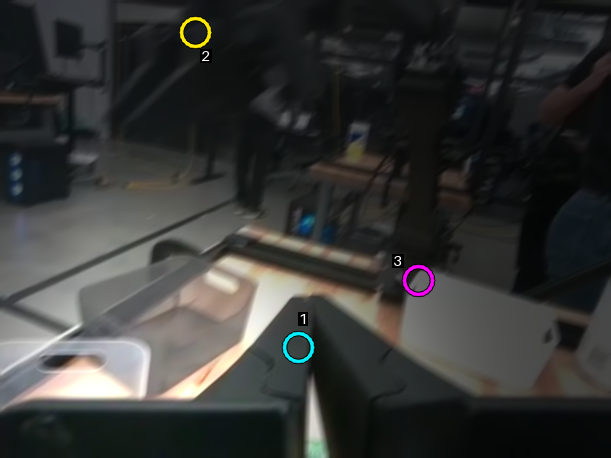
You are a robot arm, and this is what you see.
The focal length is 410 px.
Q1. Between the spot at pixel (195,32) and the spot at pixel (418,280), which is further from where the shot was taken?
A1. the spot at pixel (418,280)

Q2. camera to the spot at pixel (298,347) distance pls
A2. 2.9 in

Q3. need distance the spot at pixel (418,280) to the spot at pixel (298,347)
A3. 24.1 in

